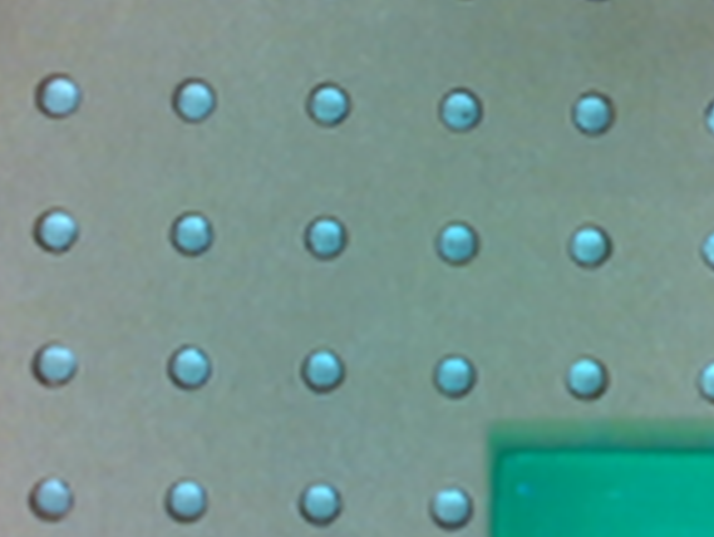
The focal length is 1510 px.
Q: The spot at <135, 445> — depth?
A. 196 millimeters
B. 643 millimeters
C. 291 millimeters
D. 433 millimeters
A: C. 291 millimeters
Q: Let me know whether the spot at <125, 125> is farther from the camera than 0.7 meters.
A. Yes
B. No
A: B. No
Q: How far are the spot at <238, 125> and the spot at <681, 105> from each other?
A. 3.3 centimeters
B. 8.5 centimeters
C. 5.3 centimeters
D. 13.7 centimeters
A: B. 8.5 centimeters
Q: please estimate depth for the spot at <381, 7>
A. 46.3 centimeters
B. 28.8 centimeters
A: B. 28.8 centimeters
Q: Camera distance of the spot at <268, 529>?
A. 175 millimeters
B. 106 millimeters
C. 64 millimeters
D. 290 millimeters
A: D. 290 millimeters
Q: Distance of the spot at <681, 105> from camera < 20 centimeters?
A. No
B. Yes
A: A. No
